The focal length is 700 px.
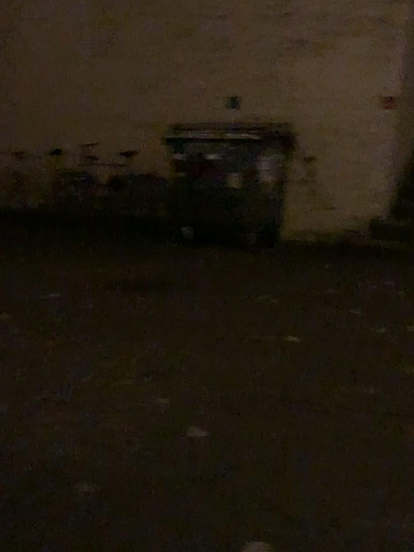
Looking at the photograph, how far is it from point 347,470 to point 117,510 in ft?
3.21

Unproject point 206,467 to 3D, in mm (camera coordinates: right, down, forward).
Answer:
(-2, 785, 2928)

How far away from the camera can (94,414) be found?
344 cm

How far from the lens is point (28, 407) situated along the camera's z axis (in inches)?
137

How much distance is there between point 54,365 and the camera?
407 centimetres

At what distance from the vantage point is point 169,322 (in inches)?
193

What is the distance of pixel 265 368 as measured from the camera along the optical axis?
13.6 ft

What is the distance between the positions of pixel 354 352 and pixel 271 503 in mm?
1918

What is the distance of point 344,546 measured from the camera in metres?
2.39

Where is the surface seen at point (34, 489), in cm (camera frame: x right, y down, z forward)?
(-64, 80, 270)

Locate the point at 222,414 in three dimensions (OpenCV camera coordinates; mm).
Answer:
(78, 683, 3496)

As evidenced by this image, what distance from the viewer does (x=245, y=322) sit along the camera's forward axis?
194 inches

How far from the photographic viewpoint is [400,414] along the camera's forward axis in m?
3.55

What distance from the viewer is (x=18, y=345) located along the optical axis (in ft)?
14.3
